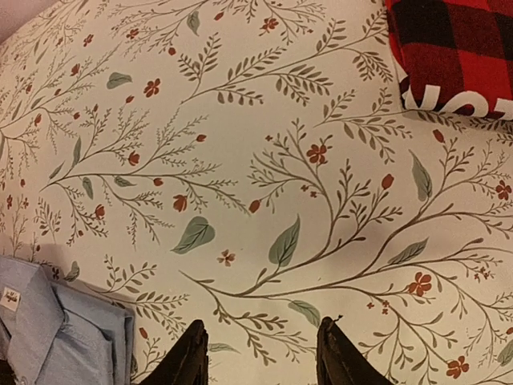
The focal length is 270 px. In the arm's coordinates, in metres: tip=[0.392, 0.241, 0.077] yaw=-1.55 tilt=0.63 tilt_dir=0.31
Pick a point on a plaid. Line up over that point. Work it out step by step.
Plaid: pixel (451, 44)
Spot straight below the gripper: (283, 293)
Gap right in the image ≈ 0.113 m
Gap up in the image ≈ 0.138 m
Image right, in the arm's axes = (cos(yaw), sin(yaw)) = (cos(-1.55), sin(-1.55)) = (0.021, -1.000)
Image up, in the arm's axes = (-sin(yaw), cos(yaw)) = (1.000, 0.021)
Move = gap right * image right + gap up * image up = 0.113 * (0.021, -1.000) + 0.138 * (1.000, 0.021) = (0.140, -0.110) m
Goal = tip + move = (0.392, 0.241) + (0.140, -0.110) = (0.532, 0.131) m
Length of the move = sqrt(0.140^2 + (-0.110)^2) = 0.178 m
Lined up already (within 0.02 m)? 0.178 >= 0.02, so no
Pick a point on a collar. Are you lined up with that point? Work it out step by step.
Collar: pixel (40, 314)
Spot straight below the gripper: (283, 293)
Gap right in the image ≈ -0.196 m
Gap up in the image ≈ -0.036 m
Image right, in the arm's axes = (cos(yaw), sin(yaw)) = (cos(-1.55), sin(-1.55)) = (0.021, -1.000)
Image up, in the arm's axes = (-sin(yaw), cos(yaw)) = (1.000, 0.021)
Move = gap right * image right + gap up * image up = -0.196 * (0.021, -1.000) + (-0.036) * (1.000, 0.021) = (-0.040, 0.195) m
Goal = tip + move = (0.392, 0.241) + (-0.040, 0.195) = (0.352, 0.436) m
Length of the move = sqrt((-0.040)^2 + 0.195^2) = 0.199 m
Lined up (within 0.02 m)? 0.199 >= 0.02, so no
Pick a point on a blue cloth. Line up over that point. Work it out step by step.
Blue cloth: pixel (65, 337)
Spot straight below the gripper: (283, 293)
Gap right in the image ≈ -0.178 m
Gap up in the image ≈ -0.054 m
Image right, in the arm's axes = (cos(yaw), sin(yaw)) = (cos(-1.55), sin(-1.55)) = (0.021, -1.000)
Image up, in the arm's axes = (-sin(yaw), cos(yaw)) = (1.000, 0.021)
Move = gap right * image right + gap up * image up = -0.178 * (0.021, -1.000) + (-0.054) * (1.000, 0.021) = (-0.058, 0.177) m
Goal = tip + move = (0.392, 0.241) + (-0.058, 0.177) = (0.334, 0.418) m
Length of the move = sqrt((-0.058)^2 + 0.177^2) = 0.186 m
Lined up already (within 0.02 m)? 0.186 >= 0.02, so no
